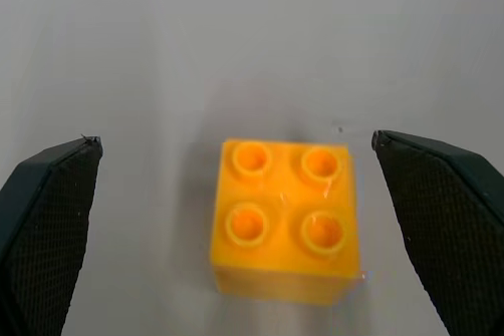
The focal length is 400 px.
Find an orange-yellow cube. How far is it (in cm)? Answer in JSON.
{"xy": [286, 217], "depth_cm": 9.7}
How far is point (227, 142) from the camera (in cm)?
11.0
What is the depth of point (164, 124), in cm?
15.0
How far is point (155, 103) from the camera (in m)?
0.154
